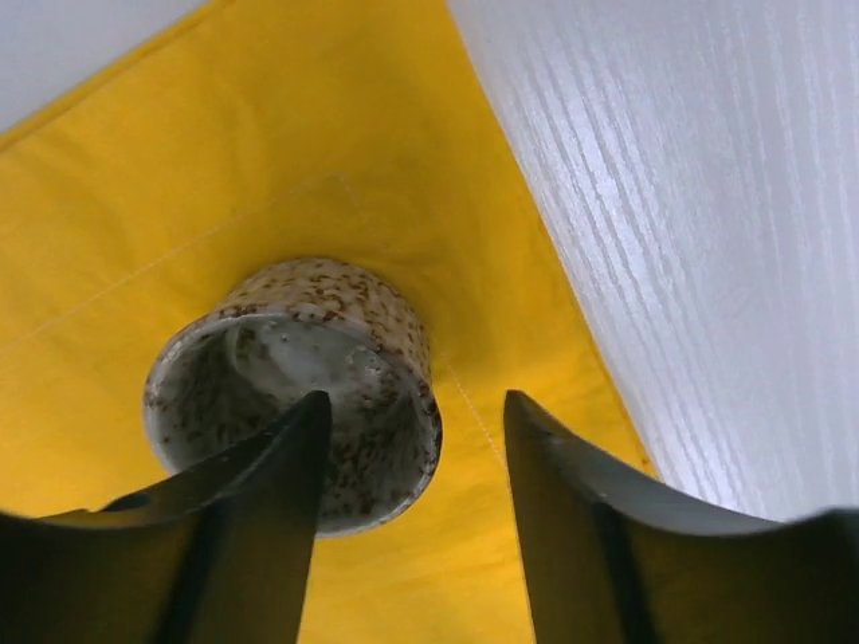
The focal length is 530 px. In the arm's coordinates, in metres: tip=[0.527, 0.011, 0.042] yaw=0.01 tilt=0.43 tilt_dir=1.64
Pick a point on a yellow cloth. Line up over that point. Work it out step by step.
Yellow cloth: at (273, 130)
Where the gripper would land: (416, 397)
Error right in the image ~ -0.036 m
Error up in the image ~ 0.069 m
Image right, in the arm's axes = (cos(yaw), sin(yaw)) = (cos(0.01), sin(0.01)) = (1.000, 0.010)
Image up, in the arm's axes = (-sin(yaw), cos(yaw)) = (-0.010, 1.000)
Move = error right * image right + error up * image up = -0.036 * (1.000, 0.010) + 0.069 * (-0.010, 1.000) = (-0.037, 0.069) m
New position = tip + move = (0.527, 0.011) + (-0.037, 0.069) = (0.490, 0.080) m
Distance to move = sqrt((-0.037)**2 + 0.069**2) = 0.078 m
Lined up before the move (within 0.02 m)? 0.078 >= 0.02, so no
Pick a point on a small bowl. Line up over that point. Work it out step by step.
Small bowl: at (270, 354)
Where the gripper would land: (416, 397)
Error right in the image ~ -0.044 m
Error up in the image ~ 0.006 m
Image right, in the arm's axes = (cos(yaw), sin(yaw)) = (cos(0.01), sin(0.01)) = (1.000, 0.010)
Image up, in the arm's axes = (-sin(yaw), cos(yaw)) = (-0.010, 1.000)
Move = error right * image right + error up * image up = -0.044 * (1.000, 0.010) + 0.006 * (-0.010, 1.000) = (-0.044, 0.006) m
New position = tip + move = (0.527, 0.011) + (-0.044, 0.006) = (0.483, 0.017) m
Distance to move = sqrt((-0.044)**2 + 0.006**2) = 0.044 m
Lined up before the move (within 0.02 m)? 0.044 >= 0.02, so no
